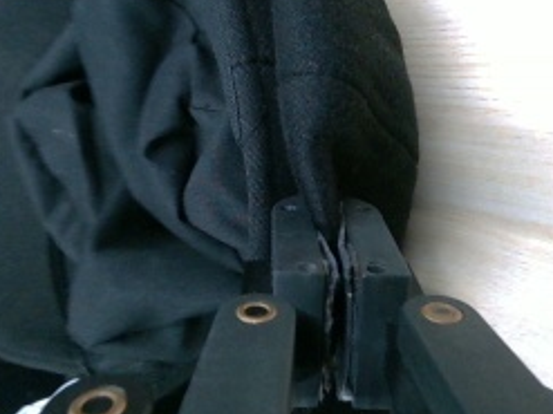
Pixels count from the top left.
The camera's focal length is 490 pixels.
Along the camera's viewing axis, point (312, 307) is 8.0 centimetres out.
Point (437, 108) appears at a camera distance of 14.8 centimetres.
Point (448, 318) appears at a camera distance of 7.0 centimetres.
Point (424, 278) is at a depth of 15.2 centimetres.
